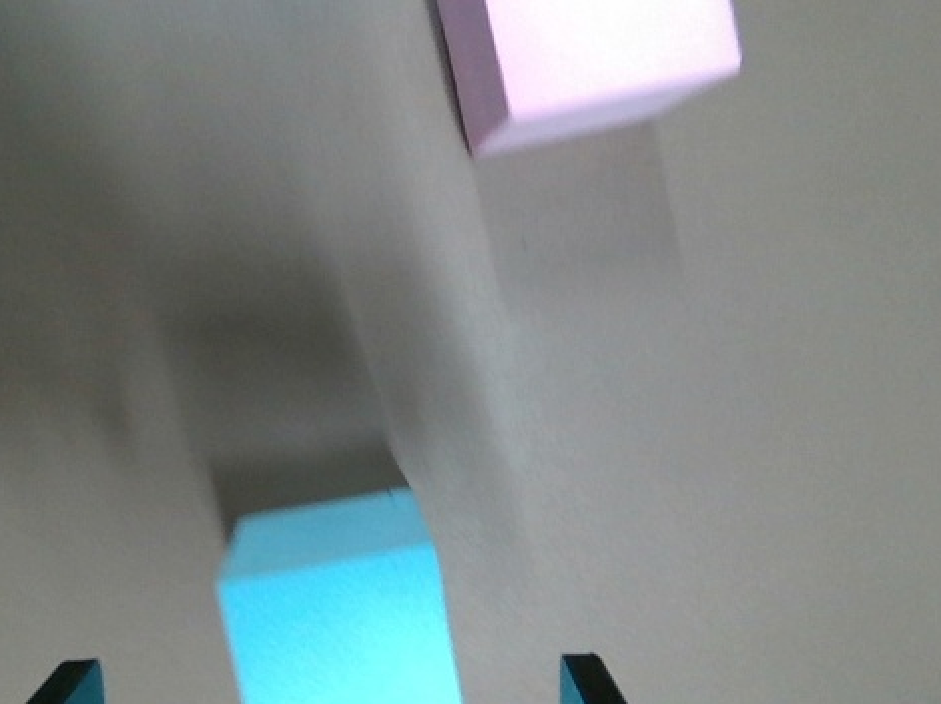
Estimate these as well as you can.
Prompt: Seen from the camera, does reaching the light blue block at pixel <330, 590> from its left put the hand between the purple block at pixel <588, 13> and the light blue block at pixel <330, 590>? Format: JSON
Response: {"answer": "no"}

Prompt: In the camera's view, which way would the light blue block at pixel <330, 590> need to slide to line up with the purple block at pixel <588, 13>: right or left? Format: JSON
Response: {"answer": "right"}

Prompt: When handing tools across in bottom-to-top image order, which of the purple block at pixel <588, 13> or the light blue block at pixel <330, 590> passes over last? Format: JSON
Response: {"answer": "the purple block"}

